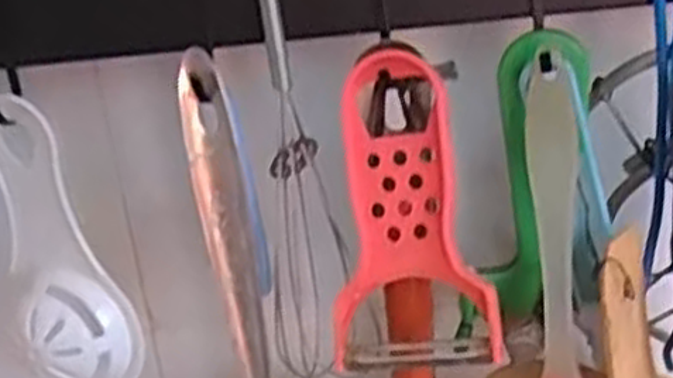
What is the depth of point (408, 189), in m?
0.29
